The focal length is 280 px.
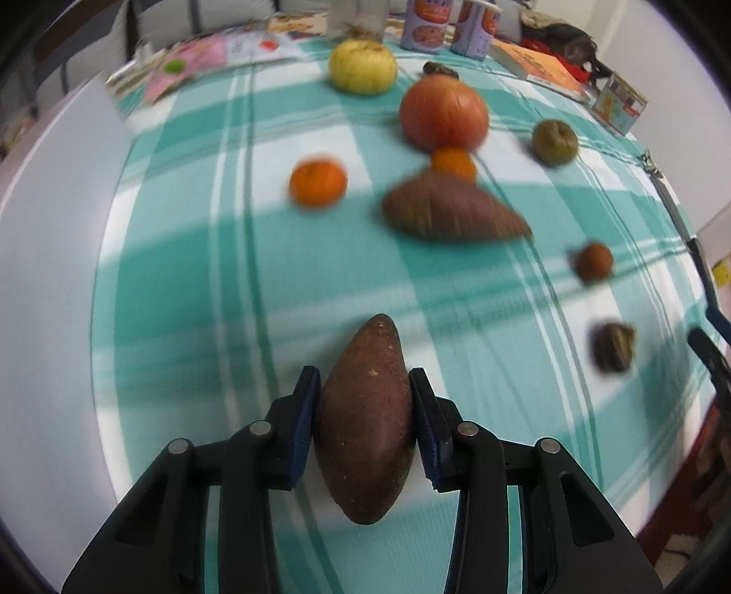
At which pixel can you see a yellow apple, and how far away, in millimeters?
[362,65], 183 millimeters

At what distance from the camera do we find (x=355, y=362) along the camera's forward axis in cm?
9.9

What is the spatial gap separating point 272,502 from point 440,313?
127mm

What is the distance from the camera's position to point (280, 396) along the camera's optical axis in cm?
12.2

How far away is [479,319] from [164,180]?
0.243 meters

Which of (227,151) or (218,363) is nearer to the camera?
(218,363)

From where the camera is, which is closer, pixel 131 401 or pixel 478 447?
pixel 478 447

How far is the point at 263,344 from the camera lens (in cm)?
13.0

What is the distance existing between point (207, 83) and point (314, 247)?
11.96 inches

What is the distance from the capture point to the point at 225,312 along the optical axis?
0.134m

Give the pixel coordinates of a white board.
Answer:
[46,256]

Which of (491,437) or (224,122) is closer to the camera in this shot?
(491,437)

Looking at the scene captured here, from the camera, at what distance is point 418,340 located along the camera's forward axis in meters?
0.136

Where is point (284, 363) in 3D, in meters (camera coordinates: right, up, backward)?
(-0.037, -0.029, -0.128)

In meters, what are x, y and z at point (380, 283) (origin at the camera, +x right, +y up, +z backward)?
(0.009, 0.010, -0.146)

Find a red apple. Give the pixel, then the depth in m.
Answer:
(443, 112), 0.148 m

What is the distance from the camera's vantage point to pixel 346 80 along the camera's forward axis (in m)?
0.198

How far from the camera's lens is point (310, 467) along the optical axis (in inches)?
4.38

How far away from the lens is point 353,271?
0.147 metres

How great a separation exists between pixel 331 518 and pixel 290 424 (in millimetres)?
70

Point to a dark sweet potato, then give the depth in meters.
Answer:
(366, 421), 0.081 meters
